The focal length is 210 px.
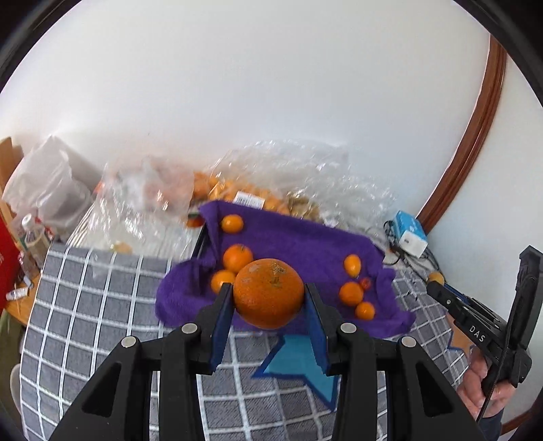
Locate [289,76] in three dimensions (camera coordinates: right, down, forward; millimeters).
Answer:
(43, -315, 326)

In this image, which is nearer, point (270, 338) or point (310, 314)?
point (310, 314)

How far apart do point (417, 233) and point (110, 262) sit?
0.682 m

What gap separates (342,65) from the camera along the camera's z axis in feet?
1.012

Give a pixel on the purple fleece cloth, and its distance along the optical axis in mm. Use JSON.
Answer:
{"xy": [299, 244], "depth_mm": 383}

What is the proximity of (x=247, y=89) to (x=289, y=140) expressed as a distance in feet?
0.474

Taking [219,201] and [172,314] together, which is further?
[219,201]

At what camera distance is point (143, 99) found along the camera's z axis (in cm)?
30.7

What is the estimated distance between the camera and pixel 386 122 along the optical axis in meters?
0.401

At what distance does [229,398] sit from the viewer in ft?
0.557

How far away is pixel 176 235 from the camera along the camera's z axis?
0.287 m

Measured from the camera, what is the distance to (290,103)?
367mm

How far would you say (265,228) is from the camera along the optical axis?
0.379 meters

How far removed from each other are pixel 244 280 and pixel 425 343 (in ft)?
1.293

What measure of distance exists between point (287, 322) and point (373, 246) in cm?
35.9

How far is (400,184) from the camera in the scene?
529 mm

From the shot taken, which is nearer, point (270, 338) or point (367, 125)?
point (270, 338)

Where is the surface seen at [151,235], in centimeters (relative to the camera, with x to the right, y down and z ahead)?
(-17.4, -0.1, 27.9)
